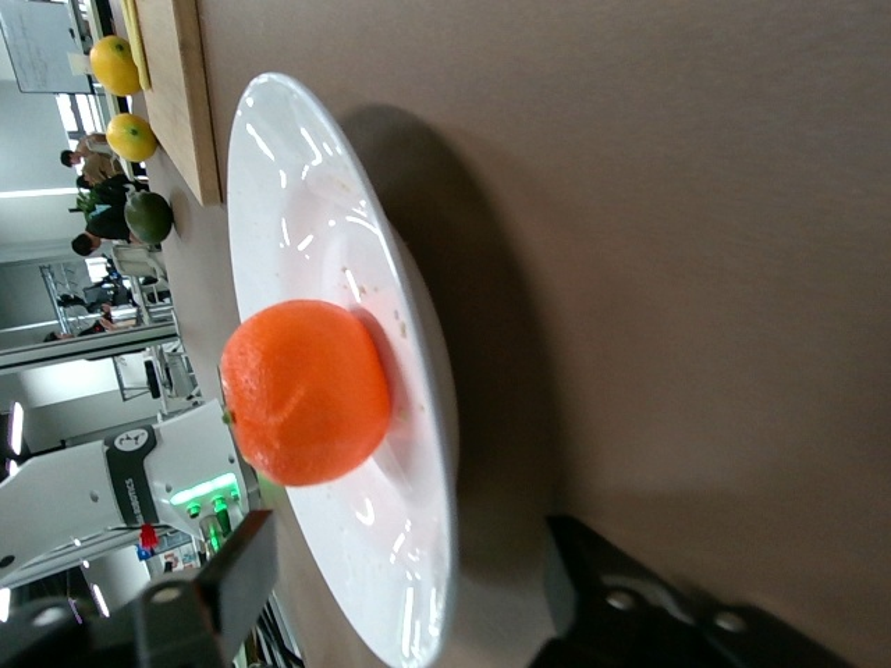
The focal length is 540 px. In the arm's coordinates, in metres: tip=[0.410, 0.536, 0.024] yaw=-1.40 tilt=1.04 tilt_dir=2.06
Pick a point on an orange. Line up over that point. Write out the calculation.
Orange: pixel (306, 393)
Spot straight below the gripper: (485, 500)
Error right in the picture ≈ -0.046 m
Error up in the picture ≈ 0.031 m
Picture right, in the arm's axes = (cos(yaw), sin(yaw)) = (cos(-1.40), sin(-1.40)) = (0.170, -0.985)
Picture up, in the arm's axes = (-sin(yaw), cos(yaw)) = (0.985, 0.170)
Move = error right × picture right + error up × picture up = -0.046 × (0.170, -0.985) + 0.031 × (0.985, 0.170) = (0.023, 0.051) m
Goal = tip + move = (0.410, 0.536) + (0.023, 0.051) = (0.433, 0.587) m
Length of the move = √(0.023² + 0.051²) = 0.056 m
Already lined up (within 0.02 m)? 0.056 ≥ 0.02, so no
